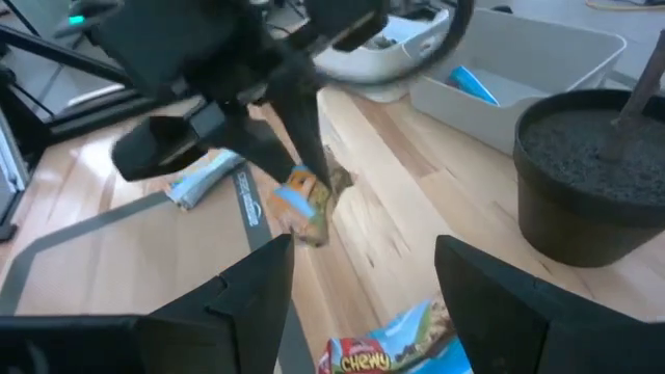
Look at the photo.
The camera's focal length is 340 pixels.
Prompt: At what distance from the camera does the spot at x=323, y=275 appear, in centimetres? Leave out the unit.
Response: 31

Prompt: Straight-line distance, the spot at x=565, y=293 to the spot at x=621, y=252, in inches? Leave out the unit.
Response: 9

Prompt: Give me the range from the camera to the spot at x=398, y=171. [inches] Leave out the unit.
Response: 15

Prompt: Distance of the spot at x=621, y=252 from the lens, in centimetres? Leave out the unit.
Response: 24

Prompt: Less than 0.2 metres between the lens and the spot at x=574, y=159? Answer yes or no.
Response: no

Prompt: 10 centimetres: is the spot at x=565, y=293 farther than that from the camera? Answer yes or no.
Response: no

